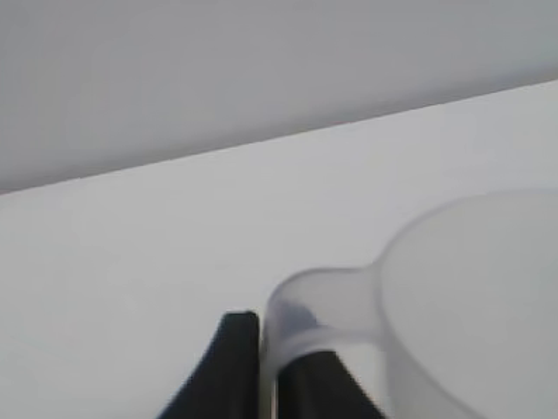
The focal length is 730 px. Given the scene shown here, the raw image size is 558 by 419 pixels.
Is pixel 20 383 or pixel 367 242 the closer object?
pixel 20 383

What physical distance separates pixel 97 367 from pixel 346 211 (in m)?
0.129

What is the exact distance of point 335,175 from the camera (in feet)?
1.159

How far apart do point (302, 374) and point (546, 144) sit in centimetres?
29.8

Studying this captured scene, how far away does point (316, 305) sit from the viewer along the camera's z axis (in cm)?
27.5

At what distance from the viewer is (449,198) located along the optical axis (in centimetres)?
33.0

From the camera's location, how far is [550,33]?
15.77 inches

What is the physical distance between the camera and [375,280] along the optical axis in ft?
0.941

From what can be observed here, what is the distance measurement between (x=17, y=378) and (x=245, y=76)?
182mm

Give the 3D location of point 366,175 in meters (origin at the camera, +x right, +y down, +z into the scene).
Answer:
(0.042, -0.017, 0.351)

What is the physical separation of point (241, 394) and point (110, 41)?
10.61 inches

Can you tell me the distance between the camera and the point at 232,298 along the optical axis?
11.33 inches

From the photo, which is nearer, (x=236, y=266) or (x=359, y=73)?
(x=236, y=266)

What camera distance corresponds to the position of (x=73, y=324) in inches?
11.18

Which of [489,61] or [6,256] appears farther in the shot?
[489,61]

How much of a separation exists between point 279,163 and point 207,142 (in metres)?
0.043

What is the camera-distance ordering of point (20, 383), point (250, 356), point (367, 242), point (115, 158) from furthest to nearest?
point (115, 158), point (367, 242), point (20, 383), point (250, 356)

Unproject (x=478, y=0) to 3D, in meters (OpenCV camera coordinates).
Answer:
(0.103, -0.108, 0.377)

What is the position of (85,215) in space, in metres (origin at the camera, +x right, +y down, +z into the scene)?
(-0.091, 0.003, 0.342)

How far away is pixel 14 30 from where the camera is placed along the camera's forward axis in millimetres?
316

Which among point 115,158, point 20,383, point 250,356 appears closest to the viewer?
point 250,356

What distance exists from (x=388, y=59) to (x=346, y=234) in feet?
0.383

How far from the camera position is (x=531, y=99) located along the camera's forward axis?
0.398 meters
